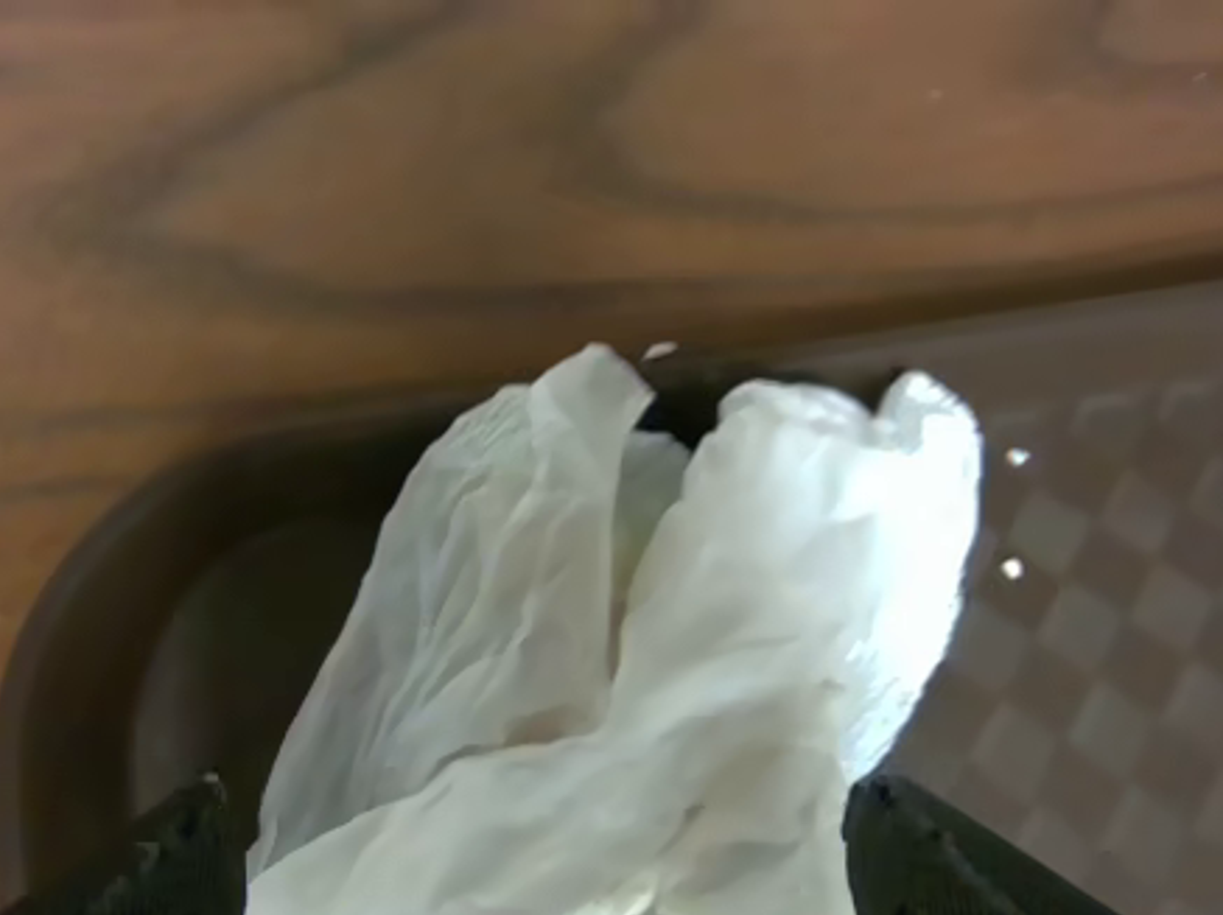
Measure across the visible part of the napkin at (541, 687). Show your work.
Real size ~ 8.5 cm
Opposite edges: (323, 667), (899, 722)
Apparent size = sqrt((899 - 323)**2 + (722 - 667)**2) = 579 px
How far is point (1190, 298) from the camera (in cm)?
17.3
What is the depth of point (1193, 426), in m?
0.170
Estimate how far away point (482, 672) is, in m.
0.128
